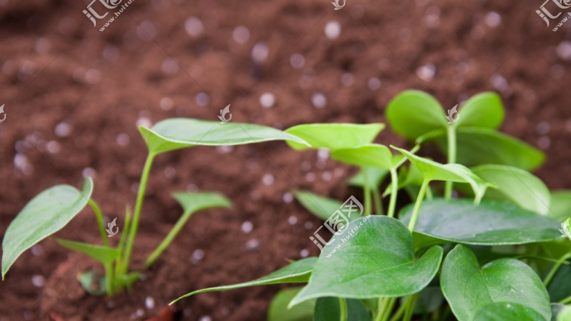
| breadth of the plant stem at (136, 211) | 0.004 metres |
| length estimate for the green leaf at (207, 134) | 0.093 metres |
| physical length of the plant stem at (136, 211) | 0.078 metres |
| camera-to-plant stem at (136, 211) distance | 0.502 metres |
